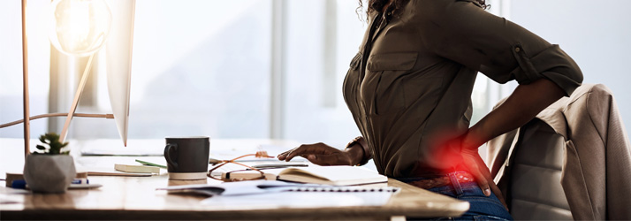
The physical width of the gray ceramic mug located at (187,157) comes out to 0.1 metres.
The object referred to as the white textured pot located at (49,172) is roughly 0.1 metres long.
The true length of the open notebook located at (315,174), not its pixel size, is 0.3 metres.
Depth-wise, of the white textured pot located at (49,172) and the gray ceramic mug located at (187,157), the nearer is the white textured pot.
